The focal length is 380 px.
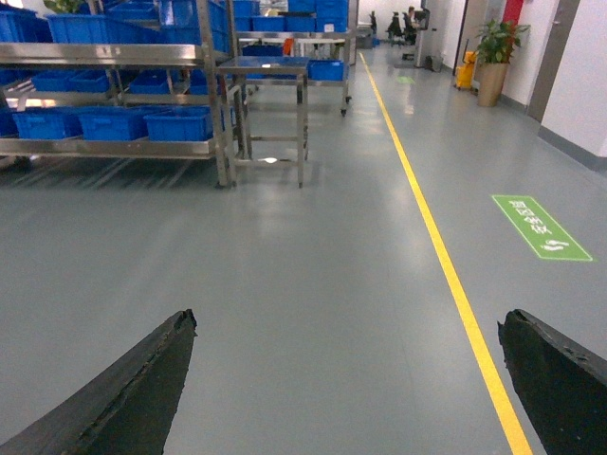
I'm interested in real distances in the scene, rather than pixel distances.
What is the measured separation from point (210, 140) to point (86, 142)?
766 mm

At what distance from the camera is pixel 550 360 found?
0.08m

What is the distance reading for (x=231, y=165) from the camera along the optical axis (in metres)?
2.59

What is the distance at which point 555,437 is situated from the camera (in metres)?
0.08

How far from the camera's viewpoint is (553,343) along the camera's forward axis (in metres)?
0.09

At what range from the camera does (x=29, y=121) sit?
2.38 meters

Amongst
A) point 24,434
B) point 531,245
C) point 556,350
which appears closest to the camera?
point 24,434

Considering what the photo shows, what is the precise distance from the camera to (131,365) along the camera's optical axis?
76 mm

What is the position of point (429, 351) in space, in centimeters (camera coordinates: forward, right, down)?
(139.5, 43.5, 42.4)

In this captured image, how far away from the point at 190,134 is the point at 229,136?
0.836ft

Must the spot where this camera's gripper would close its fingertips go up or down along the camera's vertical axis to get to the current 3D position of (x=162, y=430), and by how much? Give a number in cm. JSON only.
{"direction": "down", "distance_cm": 2.0}

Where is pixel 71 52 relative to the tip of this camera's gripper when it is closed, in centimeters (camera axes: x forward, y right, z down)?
(199.6, -133.1, -104.0)

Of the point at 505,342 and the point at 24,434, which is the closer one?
the point at 24,434

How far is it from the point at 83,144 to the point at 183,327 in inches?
107.88

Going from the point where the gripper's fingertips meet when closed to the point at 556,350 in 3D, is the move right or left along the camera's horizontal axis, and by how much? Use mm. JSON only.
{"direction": "right", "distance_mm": 45}

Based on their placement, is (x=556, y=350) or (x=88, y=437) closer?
(x=88, y=437)

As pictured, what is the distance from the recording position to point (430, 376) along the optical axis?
1.30m

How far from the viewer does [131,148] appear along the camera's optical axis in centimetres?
237.7

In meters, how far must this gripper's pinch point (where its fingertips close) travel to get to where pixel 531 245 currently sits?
2.25

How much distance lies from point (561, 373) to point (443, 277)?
179.8 centimetres

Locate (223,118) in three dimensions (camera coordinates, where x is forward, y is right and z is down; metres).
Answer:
(2.505, -0.573, -0.777)

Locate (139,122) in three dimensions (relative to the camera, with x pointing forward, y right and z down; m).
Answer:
(2.505, -1.125, -0.748)

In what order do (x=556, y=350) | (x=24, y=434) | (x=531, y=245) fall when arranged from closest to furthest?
1. (x=24, y=434)
2. (x=556, y=350)
3. (x=531, y=245)

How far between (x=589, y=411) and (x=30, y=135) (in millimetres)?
3046

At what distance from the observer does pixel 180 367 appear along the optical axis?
9.0cm

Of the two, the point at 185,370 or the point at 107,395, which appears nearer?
the point at 107,395
